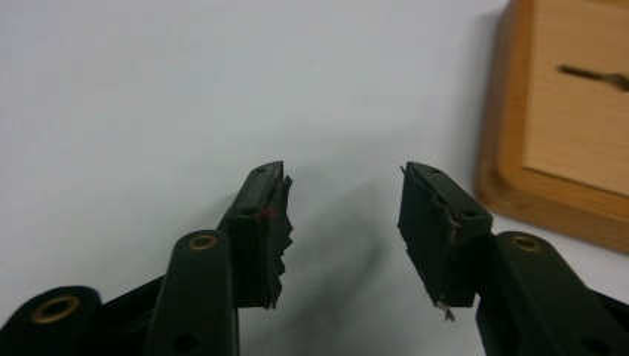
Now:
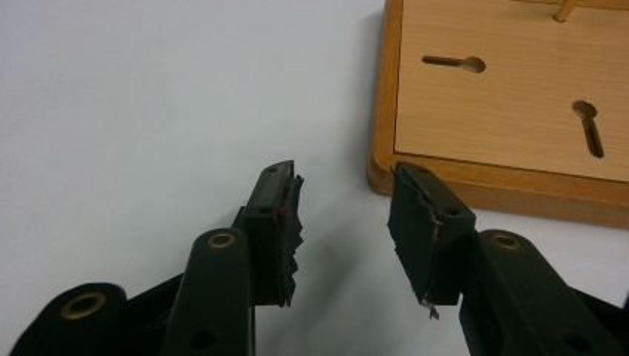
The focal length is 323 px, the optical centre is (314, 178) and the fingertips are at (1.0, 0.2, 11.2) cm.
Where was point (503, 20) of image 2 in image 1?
out of view
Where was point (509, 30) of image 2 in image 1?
out of view
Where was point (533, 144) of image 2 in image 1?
out of view
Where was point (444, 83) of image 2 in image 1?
[583, 98]
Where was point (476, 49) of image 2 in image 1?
[622, 66]
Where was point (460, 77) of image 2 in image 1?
[602, 94]
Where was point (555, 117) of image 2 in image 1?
out of view
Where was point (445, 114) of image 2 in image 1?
[584, 134]
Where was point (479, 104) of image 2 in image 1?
[625, 128]
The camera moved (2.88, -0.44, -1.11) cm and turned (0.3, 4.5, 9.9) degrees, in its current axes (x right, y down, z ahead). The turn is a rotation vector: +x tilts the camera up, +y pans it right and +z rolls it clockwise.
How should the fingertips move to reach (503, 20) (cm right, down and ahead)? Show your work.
Match in image 1: out of view, so can't triangulate
Depth ≈ 15.8 cm
Right of the camera = (x - centre x) × depth / focal length = (503 - 314) × 15.8 / 323 = 9.2 cm
Down from the camera = (y - centre y) × depth / focal length = (20 - 178) × 15.8 / 323 = -7.7 cm
Offset = (right, down, depth) - fingertips = (9.2, -7.7, 15.8) - (1.0, 0.2, 11.2) = (8.2, -7.9, 4.6) cm
Would the fingertips close on that exact spot? no
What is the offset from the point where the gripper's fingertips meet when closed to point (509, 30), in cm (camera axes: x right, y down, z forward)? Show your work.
Match in image 1: out of view, so can't triangulate
Depth ≈ 15.4 cm
Right of the camera = (x - centre x) × depth / focal length = (509 - 314) × 15.4 / 323 = 9.3 cm
Down from the camera = (y - centre y) × depth / focal length = (30 - 178) × 15.4 / 323 = -7.1 cm
Offset = (right, down, depth) - fingertips = (9.3, -7.1, 15.4) - (1.0, 0.2, 11.2) = (8.3, -7.3, 4.2) cm
Would the fingertips close on that exact spot? no
